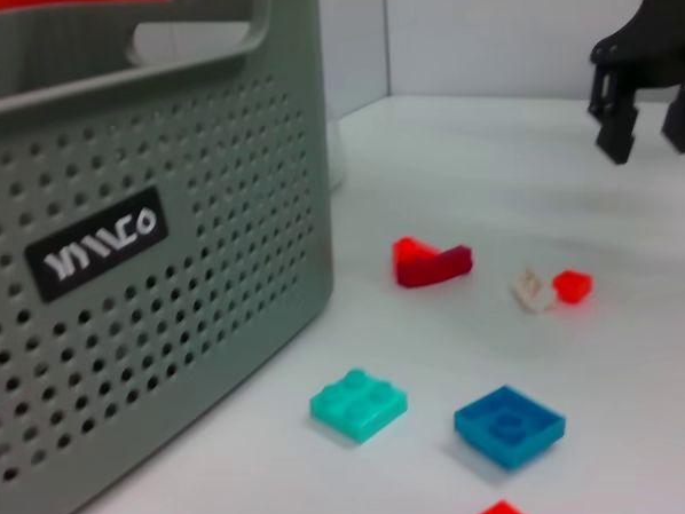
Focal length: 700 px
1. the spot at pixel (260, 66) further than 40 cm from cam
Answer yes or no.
no
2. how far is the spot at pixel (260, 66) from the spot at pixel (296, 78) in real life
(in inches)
1.1
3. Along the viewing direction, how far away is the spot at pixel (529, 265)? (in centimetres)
44.2
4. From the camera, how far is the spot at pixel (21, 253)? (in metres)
0.223
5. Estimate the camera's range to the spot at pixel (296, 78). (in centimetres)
33.2
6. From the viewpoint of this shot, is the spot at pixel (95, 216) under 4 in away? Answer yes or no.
no
